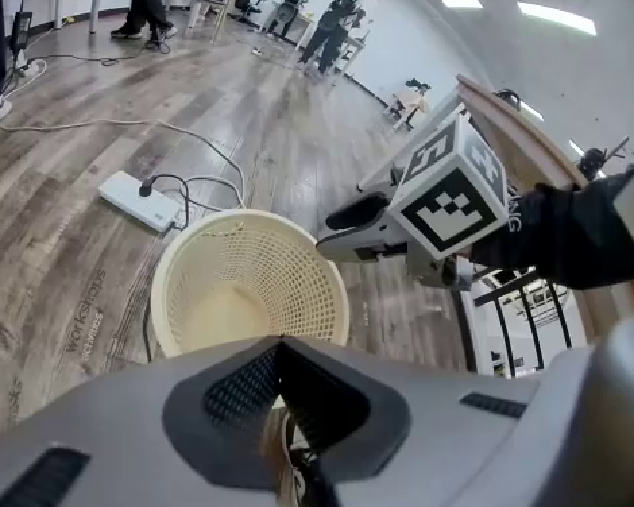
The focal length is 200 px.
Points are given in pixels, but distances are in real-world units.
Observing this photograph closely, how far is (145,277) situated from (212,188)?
0.349 meters

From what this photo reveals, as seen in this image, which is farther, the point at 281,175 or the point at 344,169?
the point at 344,169

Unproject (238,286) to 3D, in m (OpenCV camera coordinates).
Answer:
(-0.153, 0.067, 0.377)

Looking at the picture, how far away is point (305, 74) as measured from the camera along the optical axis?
2115 mm

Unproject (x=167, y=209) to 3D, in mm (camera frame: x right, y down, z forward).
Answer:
(-381, -111, 425)

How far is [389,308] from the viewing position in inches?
31.69

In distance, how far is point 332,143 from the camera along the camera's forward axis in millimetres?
1270

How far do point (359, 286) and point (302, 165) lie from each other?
2.024 feet

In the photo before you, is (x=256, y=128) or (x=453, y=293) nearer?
(x=256, y=128)

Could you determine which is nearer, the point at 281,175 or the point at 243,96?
the point at 281,175

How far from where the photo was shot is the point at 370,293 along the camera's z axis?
2.542 ft

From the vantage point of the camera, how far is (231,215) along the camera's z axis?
283 mm

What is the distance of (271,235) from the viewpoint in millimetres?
344

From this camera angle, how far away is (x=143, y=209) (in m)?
0.382

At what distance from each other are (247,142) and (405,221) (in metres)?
0.861

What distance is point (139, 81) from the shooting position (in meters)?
0.544

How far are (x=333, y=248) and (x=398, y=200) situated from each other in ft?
0.358
